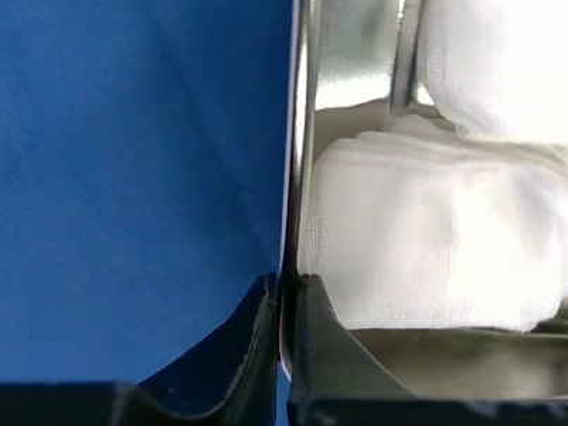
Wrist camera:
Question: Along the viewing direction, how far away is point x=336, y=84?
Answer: 16.0cm.

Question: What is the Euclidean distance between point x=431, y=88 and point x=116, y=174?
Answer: 9.4cm.

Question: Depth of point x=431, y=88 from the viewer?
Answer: 14.7cm.

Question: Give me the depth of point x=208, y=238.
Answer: 17.8cm.

